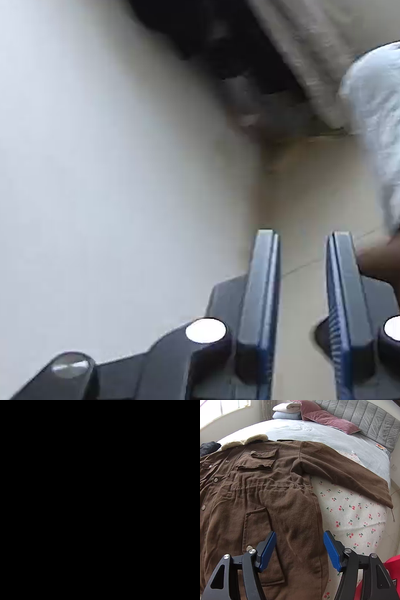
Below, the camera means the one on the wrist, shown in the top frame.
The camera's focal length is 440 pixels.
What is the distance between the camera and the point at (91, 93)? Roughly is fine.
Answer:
112 centimeters
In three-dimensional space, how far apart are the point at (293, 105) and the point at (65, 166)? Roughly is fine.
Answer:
111 centimeters
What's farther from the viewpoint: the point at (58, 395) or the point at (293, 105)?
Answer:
The point at (293, 105)
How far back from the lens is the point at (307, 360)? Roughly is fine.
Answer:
106 centimeters
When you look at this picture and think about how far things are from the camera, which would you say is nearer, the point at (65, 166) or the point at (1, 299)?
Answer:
The point at (1, 299)
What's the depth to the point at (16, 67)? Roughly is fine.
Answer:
94 centimeters
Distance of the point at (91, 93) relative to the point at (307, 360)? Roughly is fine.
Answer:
88 centimeters
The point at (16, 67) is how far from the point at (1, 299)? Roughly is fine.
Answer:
52 centimeters
